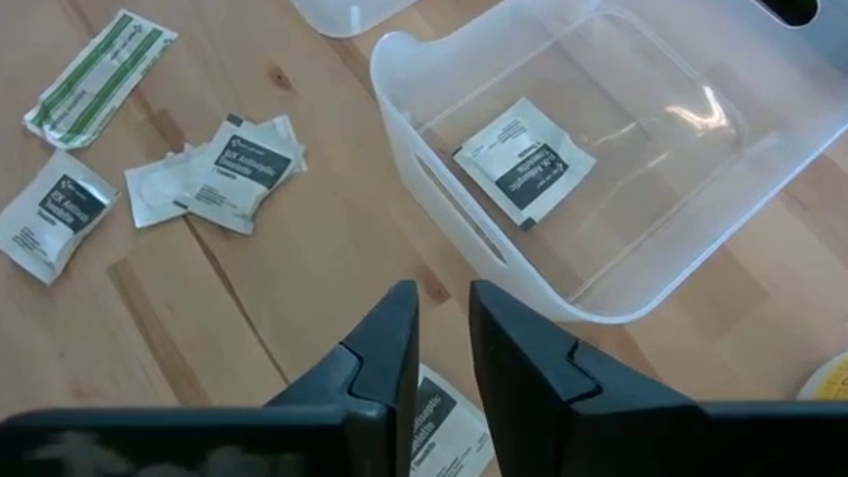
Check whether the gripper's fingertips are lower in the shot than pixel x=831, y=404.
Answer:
No.
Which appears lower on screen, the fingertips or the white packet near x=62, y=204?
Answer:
In the camera image, the fingertips appear lower than the white packet near x=62, y=204.
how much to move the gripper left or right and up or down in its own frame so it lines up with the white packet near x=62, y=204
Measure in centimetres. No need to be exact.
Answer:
The gripper should go 19 centimetres to the left and 2 centimetres down.
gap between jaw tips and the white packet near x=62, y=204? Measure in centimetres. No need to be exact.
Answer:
Approximately 23 centimetres.
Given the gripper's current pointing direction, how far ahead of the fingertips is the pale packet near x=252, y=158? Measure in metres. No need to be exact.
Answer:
The pale packet near x=252, y=158 is 0.16 metres ahead.
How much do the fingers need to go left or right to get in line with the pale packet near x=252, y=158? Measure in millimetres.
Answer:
Estimate: 93 millimetres to the left.
